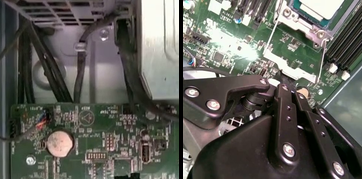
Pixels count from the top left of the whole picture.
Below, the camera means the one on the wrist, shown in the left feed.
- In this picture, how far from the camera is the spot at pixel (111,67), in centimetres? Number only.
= 21.5
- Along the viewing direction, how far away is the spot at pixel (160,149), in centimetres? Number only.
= 19.9
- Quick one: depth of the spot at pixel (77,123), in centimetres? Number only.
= 20.5
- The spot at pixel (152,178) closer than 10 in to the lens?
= yes
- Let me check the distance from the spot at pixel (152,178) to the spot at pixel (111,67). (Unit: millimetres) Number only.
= 95
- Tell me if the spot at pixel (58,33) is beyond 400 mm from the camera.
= no
